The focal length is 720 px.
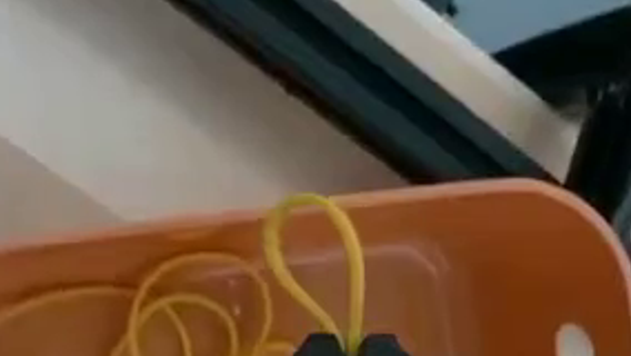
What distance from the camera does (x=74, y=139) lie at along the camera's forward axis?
0.589 feet

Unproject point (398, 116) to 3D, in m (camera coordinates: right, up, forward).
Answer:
(0.020, 0.015, 0.184)

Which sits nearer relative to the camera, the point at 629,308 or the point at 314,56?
the point at 629,308

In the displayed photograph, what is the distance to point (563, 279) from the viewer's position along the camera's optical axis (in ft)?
0.54

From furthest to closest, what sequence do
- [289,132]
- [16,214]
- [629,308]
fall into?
[289,132]
[16,214]
[629,308]

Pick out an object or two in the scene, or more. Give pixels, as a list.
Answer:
- yellow-orange rubber band (316, 265)

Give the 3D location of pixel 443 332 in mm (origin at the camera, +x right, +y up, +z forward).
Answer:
(34, -42, 193)

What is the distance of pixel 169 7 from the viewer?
18.8 cm

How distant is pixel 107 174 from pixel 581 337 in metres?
0.12

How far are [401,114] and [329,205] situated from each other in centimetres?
6.1

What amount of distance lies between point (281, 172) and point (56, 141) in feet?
0.19

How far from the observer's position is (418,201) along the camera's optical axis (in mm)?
141

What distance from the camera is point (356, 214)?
14.2 cm

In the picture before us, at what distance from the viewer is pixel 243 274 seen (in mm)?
183

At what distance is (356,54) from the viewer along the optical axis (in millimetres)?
182

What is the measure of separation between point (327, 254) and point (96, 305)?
0.197ft

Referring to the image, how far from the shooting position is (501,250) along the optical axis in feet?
0.57

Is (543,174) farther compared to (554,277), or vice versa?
(543,174)
